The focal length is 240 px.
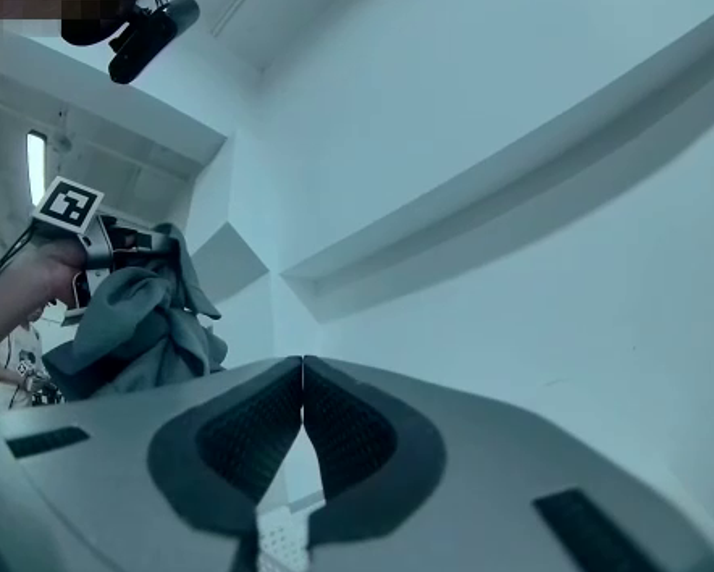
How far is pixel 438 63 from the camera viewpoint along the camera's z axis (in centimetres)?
49.4

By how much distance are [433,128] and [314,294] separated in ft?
1.97

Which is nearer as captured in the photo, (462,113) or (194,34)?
(462,113)

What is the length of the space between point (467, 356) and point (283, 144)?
0.94m

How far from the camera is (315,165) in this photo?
2.300ft

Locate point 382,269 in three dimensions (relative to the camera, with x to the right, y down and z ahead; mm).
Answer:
(71, -47, 697)

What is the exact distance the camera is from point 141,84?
0.49 m

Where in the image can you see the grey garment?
(134, 328)

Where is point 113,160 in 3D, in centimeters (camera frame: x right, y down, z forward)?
(-250.2, -122.6, 154.1)

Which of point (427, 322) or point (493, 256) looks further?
point (427, 322)

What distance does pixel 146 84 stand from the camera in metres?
0.51

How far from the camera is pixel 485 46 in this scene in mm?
420

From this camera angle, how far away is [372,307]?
2.284 feet

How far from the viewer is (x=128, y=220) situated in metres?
1.91

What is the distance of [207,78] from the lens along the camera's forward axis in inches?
31.48

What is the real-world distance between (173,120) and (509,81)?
1.13 meters

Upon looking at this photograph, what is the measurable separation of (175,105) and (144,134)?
209mm

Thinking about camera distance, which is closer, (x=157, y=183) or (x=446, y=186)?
(x=446, y=186)
